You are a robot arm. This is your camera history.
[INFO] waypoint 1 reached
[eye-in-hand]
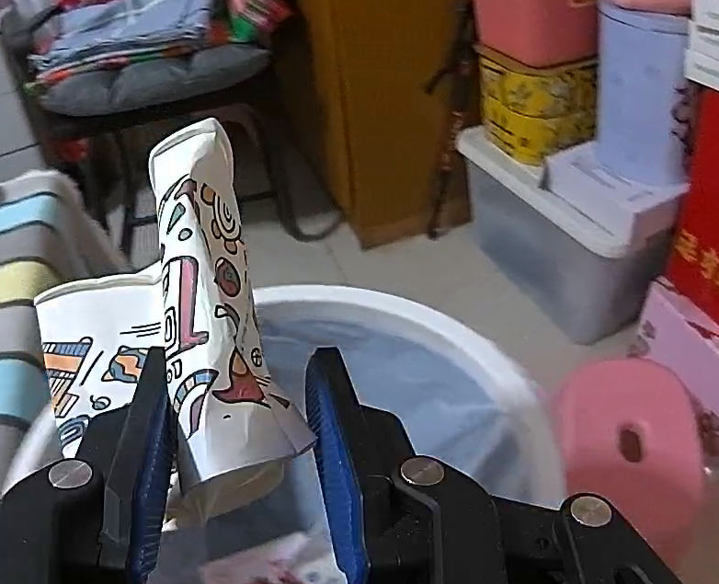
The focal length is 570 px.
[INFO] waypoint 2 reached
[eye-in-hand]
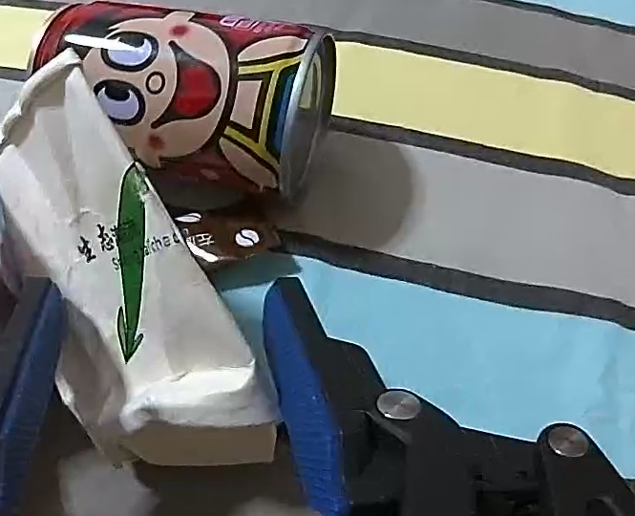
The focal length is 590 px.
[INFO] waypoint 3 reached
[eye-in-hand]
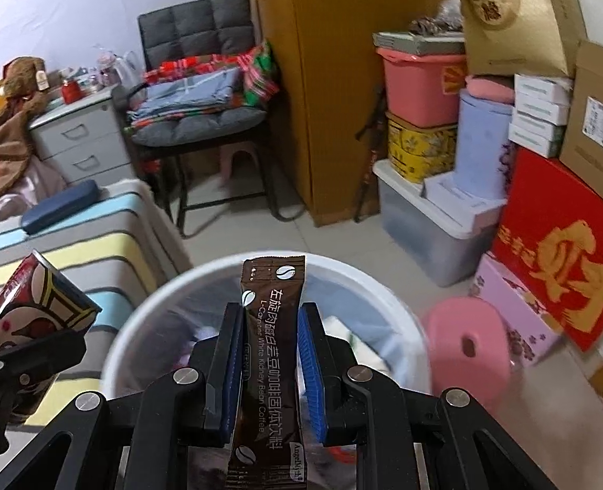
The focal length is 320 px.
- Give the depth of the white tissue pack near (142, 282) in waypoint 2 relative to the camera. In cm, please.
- 10.8cm
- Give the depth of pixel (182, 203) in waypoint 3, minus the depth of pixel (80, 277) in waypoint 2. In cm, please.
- 118.0cm
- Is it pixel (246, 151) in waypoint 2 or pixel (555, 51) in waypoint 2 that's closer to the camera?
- pixel (246, 151) in waypoint 2
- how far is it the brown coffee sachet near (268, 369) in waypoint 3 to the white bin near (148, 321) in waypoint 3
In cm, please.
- 18.6cm
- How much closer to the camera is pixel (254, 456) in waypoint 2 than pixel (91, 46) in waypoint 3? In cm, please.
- 94.8cm
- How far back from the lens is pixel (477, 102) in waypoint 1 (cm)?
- 98.7cm
